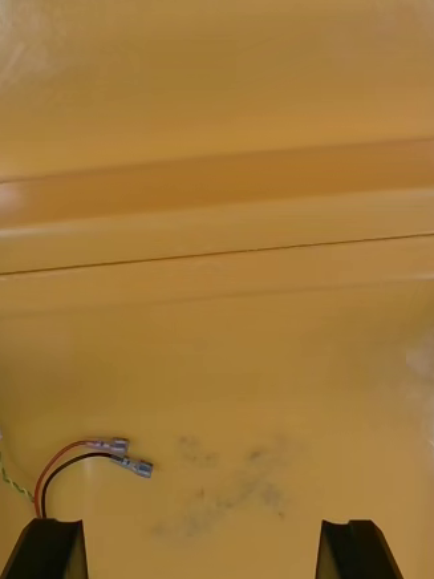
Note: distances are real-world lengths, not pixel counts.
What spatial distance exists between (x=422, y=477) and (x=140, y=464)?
0.147 meters

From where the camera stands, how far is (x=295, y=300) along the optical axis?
0.237m

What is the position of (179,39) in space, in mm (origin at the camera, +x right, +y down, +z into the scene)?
(-14, -95, 196)

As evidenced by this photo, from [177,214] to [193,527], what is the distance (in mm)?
200

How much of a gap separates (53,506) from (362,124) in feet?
0.802

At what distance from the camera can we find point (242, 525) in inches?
11.27

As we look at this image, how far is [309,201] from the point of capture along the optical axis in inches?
6.14

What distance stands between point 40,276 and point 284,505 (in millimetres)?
191

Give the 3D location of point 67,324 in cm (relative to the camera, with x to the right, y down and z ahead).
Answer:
(-6.9, 1.6, 24.1)

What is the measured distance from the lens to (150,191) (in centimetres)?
18.0

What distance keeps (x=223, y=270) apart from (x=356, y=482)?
171 millimetres

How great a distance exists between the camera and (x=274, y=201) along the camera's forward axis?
0.156 meters

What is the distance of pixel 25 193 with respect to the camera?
19.8cm

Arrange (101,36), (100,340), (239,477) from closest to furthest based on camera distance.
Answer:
(101,36)
(100,340)
(239,477)

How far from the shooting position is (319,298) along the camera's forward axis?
23.7 centimetres

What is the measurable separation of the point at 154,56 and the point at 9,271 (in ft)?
0.326

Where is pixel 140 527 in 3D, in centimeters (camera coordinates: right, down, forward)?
(-4.2, 13.0, 28.6)

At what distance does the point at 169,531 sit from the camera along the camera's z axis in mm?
288

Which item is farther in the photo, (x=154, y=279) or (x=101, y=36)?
(x=101, y=36)

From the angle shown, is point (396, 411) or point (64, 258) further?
point (396, 411)

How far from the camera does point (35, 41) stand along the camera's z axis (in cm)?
19.5

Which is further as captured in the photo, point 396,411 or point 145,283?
point 396,411

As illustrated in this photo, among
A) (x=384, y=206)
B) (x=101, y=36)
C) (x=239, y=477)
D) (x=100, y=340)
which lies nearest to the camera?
(x=384, y=206)
